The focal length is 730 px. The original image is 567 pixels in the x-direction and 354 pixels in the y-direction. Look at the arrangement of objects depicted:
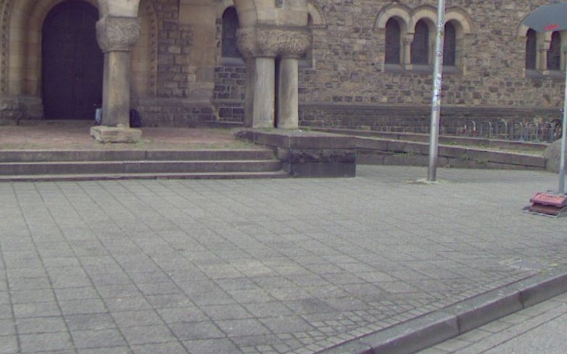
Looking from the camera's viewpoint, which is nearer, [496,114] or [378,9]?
[378,9]

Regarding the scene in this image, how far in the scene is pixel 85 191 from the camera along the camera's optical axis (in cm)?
926

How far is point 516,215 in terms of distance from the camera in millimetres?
9246

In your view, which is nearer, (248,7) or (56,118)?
(248,7)

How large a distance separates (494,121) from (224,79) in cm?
912

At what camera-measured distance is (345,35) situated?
21713 mm

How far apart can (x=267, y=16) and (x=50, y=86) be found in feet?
23.7

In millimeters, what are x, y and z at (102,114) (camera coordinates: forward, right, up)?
(12590, -3218, 1059)

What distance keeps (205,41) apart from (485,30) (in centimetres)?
1010

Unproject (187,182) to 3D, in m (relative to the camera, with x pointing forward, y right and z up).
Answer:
(10.47, -1.40, -0.07)

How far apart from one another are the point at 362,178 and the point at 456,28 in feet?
44.3

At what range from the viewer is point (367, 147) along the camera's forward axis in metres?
14.1

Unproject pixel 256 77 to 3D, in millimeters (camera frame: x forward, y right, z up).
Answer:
(13320, -502, 1779)

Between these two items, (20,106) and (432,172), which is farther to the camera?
(20,106)

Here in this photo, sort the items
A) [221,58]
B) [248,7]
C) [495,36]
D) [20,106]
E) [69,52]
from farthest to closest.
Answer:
1. [495,36]
2. [221,58]
3. [69,52]
4. [20,106]
5. [248,7]

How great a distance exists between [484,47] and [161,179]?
16.1 meters

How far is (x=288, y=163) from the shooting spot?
11674 millimetres

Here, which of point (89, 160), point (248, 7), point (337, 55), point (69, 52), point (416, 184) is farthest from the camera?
point (337, 55)

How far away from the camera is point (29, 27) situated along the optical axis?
16.7m

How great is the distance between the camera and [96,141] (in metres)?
11.9

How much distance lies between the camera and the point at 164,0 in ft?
57.8

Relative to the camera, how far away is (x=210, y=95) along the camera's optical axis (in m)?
18.4

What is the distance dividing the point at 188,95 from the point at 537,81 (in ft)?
41.3
